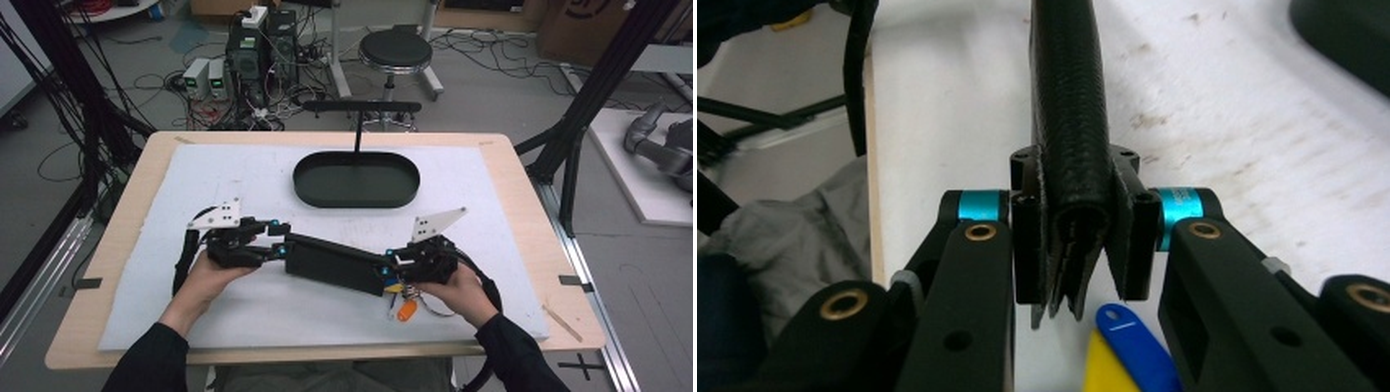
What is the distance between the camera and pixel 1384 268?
0.15 m

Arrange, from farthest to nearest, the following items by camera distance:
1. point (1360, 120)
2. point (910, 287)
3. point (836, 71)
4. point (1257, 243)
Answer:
point (836, 71) → point (1360, 120) → point (1257, 243) → point (910, 287)

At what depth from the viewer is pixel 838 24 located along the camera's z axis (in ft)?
6.60

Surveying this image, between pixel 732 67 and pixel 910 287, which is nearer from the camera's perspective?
pixel 910 287

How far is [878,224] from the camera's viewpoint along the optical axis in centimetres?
22.0

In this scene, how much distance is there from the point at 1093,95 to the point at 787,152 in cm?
167.9

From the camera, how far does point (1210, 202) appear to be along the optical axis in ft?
0.29

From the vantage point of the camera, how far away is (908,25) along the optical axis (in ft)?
1.17

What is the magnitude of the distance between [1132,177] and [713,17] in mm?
350

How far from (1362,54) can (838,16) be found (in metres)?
2.52

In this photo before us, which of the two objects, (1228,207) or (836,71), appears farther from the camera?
(836,71)

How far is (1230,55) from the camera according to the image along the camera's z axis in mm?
246

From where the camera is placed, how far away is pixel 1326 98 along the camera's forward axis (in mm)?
211

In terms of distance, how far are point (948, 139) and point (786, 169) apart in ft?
4.78

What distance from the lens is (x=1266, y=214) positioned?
0.18 meters

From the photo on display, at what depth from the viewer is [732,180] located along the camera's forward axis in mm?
1409

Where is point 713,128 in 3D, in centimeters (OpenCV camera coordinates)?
(-147.5, -30.6, 160.3)

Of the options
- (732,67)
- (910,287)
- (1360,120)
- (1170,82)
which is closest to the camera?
(910,287)

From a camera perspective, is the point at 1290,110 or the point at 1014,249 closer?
the point at 1014,249

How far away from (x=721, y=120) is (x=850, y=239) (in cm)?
187.4

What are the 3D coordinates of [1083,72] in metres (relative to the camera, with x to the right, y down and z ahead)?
(0.014, -0.042, 0.123)

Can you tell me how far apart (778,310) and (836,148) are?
127.3 centimetres

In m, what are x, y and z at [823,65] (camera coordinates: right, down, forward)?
(-1.085, -0.642, 1.769)
